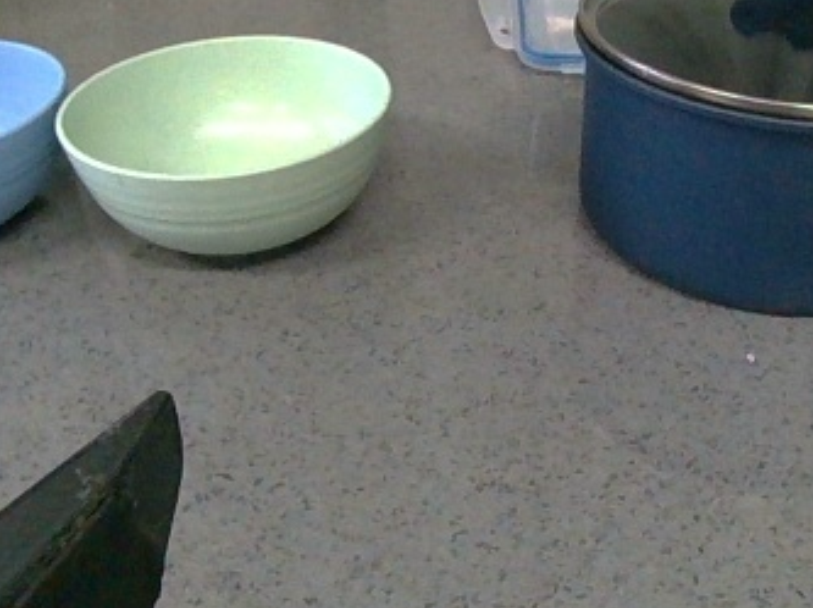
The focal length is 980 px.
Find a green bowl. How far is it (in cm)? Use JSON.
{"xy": [223, 147], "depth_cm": 45.6}
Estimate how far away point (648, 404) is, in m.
0.33
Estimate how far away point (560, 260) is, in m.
0.40
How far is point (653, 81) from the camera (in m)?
0.34
